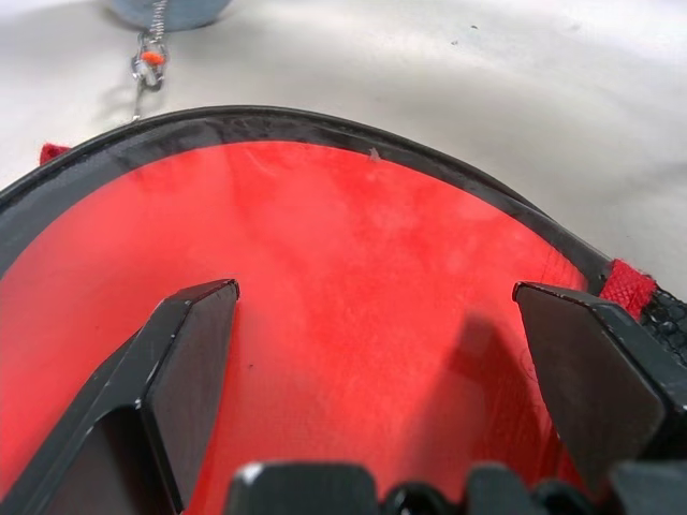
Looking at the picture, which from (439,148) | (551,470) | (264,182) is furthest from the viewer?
(439,148)

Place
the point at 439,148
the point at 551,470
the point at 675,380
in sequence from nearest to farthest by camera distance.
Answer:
1. the point at 675,380
2. the point at 551,470
3. the point at 439,148

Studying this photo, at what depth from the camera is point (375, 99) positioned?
0.208 meters

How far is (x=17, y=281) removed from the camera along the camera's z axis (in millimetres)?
103

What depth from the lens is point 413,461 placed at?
0.304 ft

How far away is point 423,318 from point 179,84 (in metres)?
0.153

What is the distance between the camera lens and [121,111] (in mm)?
172

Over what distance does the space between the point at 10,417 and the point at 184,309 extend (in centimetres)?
4.8

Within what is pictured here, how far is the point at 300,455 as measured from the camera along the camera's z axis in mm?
91

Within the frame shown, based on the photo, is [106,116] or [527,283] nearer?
[527,283]

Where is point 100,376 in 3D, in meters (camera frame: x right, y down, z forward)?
(-0.036, 0.017, 0.062)

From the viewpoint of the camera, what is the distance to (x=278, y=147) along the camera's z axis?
14.5cm

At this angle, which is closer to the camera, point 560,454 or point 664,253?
point 560,454

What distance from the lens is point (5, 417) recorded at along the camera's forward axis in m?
0.086

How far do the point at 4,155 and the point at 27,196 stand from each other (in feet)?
0.203

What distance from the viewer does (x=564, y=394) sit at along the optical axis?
0.269ft

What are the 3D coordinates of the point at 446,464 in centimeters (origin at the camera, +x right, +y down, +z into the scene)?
(2.3, 4.5, 9.3)

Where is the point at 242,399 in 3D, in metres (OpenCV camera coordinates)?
(-0.023, 0.032, 0.096)

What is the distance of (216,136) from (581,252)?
0.125m

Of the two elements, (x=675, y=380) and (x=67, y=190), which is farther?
(x=67, y=190)

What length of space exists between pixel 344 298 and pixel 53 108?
0.488 feet

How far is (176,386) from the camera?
0.066 m
